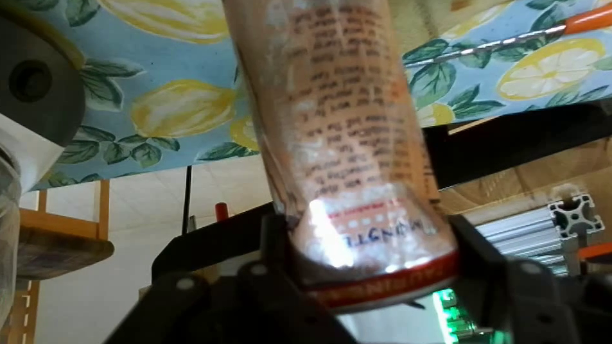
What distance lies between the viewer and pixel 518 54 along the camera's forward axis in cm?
35.8

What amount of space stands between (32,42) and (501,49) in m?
0.304

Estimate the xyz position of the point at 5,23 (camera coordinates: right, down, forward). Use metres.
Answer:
(-0.154, -0.076, 0.234)

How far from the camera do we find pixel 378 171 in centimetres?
13.9

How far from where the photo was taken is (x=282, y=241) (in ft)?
0.457

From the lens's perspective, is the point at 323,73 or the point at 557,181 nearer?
the point at 323,73

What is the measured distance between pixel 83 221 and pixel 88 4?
1.444 meters

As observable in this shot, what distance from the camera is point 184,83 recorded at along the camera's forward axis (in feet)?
1.058

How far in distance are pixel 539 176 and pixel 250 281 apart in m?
0.404

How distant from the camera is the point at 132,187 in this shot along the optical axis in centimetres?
215.5

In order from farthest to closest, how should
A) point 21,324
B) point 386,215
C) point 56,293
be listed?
point 56,293 → point 21,324 → point 386,215

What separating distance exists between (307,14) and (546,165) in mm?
378

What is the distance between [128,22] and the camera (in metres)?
0.263

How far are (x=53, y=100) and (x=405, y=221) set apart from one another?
22.9cm

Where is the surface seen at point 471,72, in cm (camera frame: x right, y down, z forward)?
(12.5, -7.6, 36.7)

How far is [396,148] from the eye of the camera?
0.470 feet

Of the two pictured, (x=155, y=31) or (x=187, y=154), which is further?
(x=187, y=154)

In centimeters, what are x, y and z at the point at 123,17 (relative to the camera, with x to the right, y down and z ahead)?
(-10.2, -8.7, 25.9)

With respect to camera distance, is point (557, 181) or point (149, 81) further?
point (557, 181)

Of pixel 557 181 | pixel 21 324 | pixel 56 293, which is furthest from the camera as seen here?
pixel 56 293

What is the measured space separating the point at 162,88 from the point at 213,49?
0.179 feet

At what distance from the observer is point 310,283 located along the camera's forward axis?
0.137m

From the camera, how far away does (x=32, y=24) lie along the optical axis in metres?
0.252
